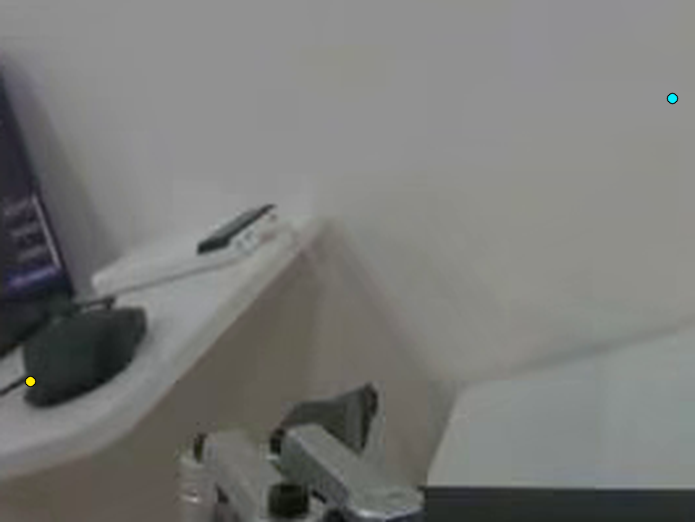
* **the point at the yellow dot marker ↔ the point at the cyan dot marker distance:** 50.3 centimetres
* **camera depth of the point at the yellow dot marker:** 59.4 centimetres
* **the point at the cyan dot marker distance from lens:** 65.8 centimetres
